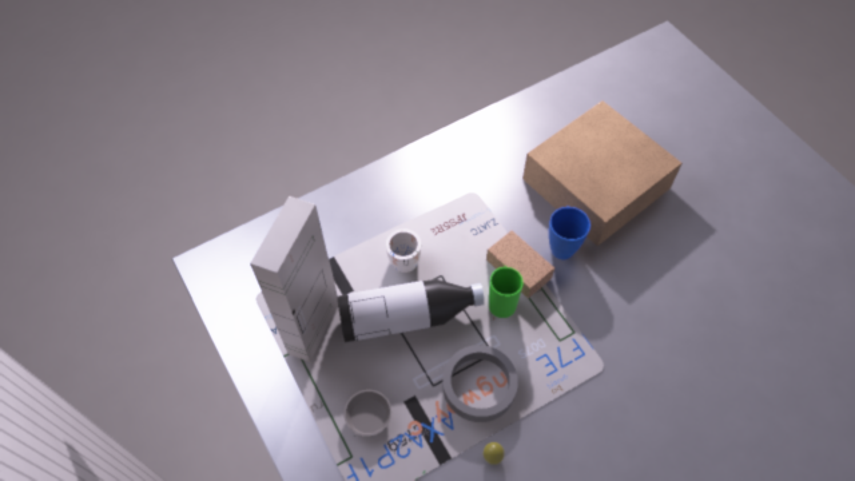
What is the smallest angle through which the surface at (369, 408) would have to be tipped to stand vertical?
90°.

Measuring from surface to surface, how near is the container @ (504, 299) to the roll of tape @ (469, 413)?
2.2 inches.

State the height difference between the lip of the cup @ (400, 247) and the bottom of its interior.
1.8 inches.

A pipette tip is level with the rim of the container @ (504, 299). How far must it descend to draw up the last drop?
2.7 inches.

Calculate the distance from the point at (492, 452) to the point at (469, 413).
2.2 inches.

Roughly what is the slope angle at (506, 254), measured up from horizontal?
1°.

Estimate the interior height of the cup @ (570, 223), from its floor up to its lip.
2.7 inches.

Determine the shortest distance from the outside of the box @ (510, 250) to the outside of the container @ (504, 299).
0.5 inches.

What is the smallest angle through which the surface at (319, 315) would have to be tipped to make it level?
90°.

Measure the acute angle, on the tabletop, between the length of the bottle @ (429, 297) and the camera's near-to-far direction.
79°.

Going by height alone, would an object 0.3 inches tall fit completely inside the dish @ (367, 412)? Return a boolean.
True

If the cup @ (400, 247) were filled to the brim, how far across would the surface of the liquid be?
1.6 inches.

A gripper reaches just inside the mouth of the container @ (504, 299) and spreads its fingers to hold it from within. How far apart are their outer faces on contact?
1.6 inches.

